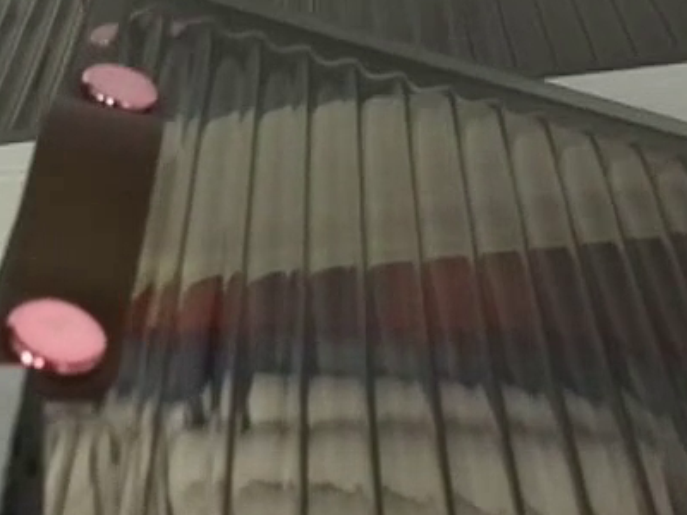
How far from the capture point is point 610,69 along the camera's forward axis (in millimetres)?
385

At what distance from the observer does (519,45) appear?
1.335 feet

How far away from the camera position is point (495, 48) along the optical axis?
0.408 meters

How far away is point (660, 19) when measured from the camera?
0.408m
